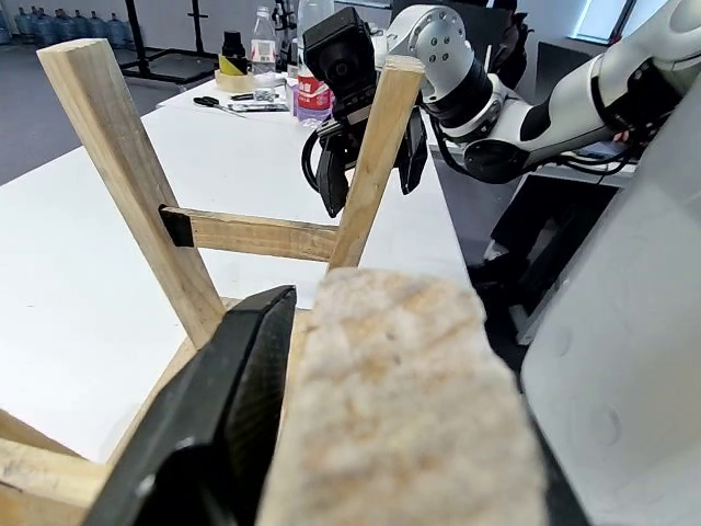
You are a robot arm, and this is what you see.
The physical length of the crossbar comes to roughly 10.3 centimetres.
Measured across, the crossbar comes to 2.3 centimetres.
